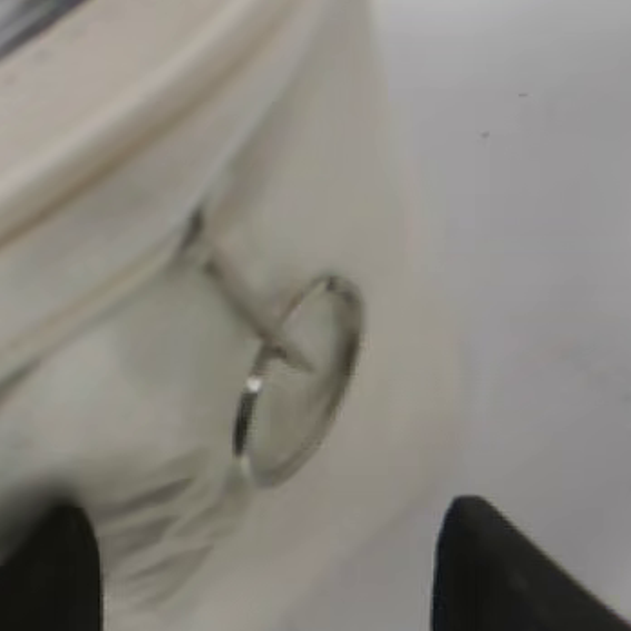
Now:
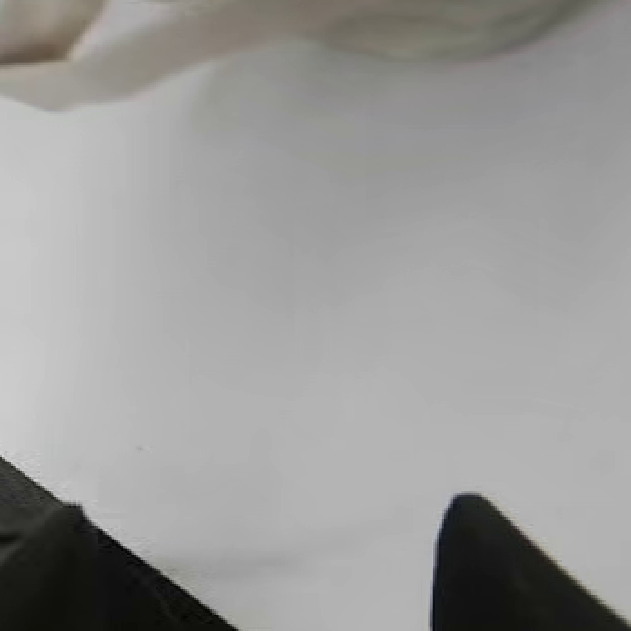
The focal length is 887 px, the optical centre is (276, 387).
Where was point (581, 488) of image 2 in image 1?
out of view
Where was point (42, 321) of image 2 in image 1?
out of view
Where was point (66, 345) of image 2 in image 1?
out of view
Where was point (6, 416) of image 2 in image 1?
out of view
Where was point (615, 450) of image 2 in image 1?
out of view
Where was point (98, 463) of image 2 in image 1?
out of view
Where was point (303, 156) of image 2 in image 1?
out of view
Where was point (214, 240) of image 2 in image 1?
out of view
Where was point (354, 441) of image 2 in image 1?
out of view
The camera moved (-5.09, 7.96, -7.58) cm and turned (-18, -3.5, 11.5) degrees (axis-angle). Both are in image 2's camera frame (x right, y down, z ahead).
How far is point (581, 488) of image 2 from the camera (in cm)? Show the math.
Match in image 1: out of view, so can't triangulate
Estimated depth ≈ 23.3 cm
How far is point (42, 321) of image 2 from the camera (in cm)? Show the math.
Match in image 1: out of view, so can't triangulate
Estimated depth ≈ 30.5 cm
